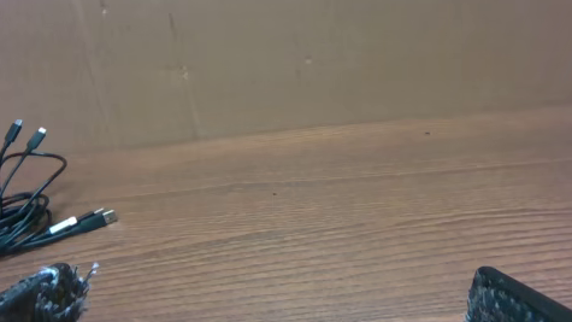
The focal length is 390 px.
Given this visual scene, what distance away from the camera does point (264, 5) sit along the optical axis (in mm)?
546

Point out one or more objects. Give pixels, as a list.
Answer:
- cables (13, 216)

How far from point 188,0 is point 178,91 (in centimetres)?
13.7

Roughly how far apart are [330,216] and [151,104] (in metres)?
0.36

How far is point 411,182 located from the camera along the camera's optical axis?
1.503 feet

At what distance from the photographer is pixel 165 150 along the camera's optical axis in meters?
0.62

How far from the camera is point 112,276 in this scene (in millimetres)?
378

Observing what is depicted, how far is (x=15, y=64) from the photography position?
1.954 ft

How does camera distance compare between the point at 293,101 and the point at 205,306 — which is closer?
the point at 205,306

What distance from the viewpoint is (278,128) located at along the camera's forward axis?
24.74 inches

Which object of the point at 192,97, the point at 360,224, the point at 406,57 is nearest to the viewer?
the point at 360,224

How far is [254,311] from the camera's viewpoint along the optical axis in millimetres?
323

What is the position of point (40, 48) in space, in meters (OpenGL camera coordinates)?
(-0.378, 0.172, -0.584)

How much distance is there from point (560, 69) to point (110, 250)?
65.3cm

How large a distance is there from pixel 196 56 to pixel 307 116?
7.63 inches

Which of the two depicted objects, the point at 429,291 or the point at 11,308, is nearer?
the point at 11,308

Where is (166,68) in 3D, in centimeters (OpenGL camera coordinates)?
(-18.3, 14.3, -59.1)

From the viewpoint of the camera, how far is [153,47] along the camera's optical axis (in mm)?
578
